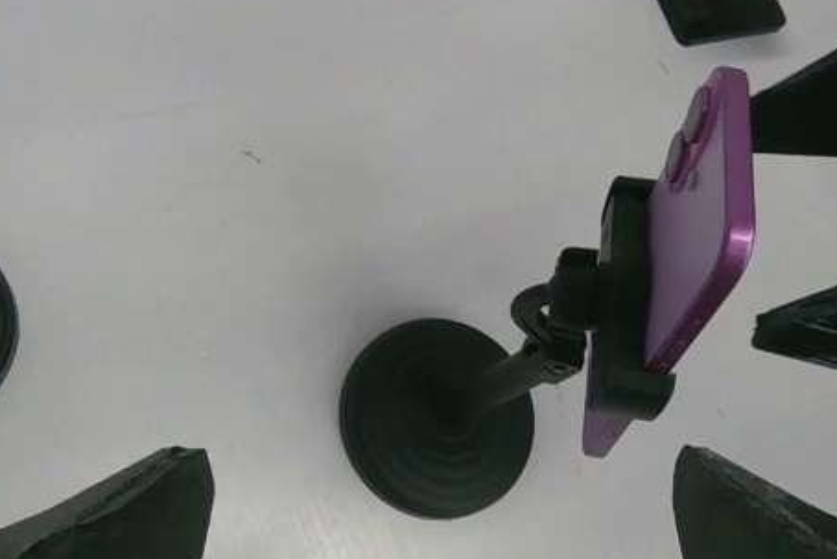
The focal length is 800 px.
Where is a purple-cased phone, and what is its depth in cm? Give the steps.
Location: (699, 203)
Edge pixels: (699, 332), (706, 81)
Size in pixels = √((706 − 699)² + (332 − 81)²) = 251 px
Real size ≈ 7.1 cm
Depth = focal length × real size / size in pixels = 800 × 7.1 / 251 = 22.6 cm
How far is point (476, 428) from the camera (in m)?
0.442
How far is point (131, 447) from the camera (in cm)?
39.7
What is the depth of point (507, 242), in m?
0.502
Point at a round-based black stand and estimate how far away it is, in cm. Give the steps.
Location: (439, 462)
Edge pixels: (391, 331), (480, 509)
Size in pixels = √((480 − 391)² + (509 − 331)²) = 199 px
Real size ≈ 10.9 cm
Depth = focal length × real size / size in pixels = 800 × 10.9 / 199 = 43.8 cm
